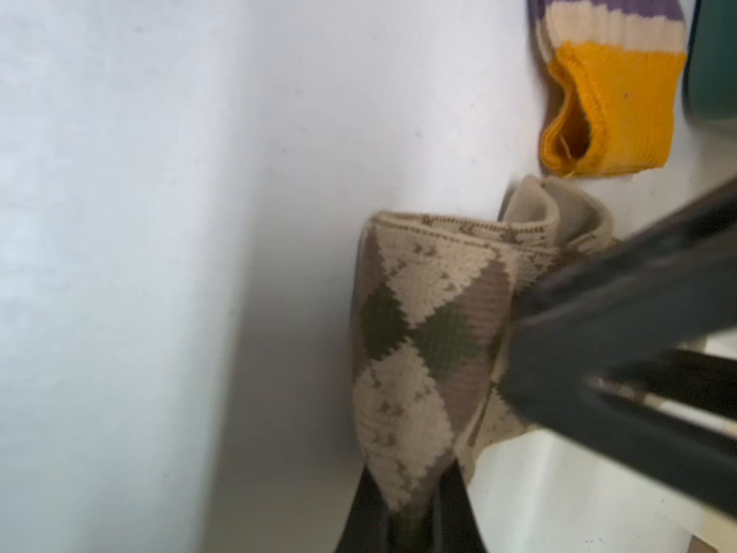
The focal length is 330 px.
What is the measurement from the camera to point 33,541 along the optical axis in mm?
70

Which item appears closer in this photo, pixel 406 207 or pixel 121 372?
pixel 121 372

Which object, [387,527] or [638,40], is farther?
[638,40]

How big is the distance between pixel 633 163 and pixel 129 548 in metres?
0.184

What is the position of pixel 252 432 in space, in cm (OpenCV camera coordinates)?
(-2.7, 3.6, 8.5)

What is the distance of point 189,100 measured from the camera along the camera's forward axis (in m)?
0.063

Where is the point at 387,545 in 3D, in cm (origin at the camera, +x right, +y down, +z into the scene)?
(0.5, 5.3, 7.0)

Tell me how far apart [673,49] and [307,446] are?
0.189 m

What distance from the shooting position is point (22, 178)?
0.057 m

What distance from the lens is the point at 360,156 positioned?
3.15 inches

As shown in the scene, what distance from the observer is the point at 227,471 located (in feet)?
0.276

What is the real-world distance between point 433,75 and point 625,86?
0.257ft

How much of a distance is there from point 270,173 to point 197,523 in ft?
0.255

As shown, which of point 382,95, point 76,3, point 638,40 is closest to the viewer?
point 76,3

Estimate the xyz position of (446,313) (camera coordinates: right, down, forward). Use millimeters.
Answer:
(16, 7, 64)

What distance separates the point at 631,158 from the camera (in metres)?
0.111

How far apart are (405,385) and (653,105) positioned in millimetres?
143

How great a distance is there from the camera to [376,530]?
0.064 meters

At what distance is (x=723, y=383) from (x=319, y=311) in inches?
3.93

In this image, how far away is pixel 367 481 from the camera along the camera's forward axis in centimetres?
7.6

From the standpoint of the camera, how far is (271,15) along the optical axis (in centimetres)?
6.5

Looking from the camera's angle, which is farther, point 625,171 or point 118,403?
point 625,171

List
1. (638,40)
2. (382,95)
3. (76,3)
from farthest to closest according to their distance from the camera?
(638,40) → (382,95) → (76,3)
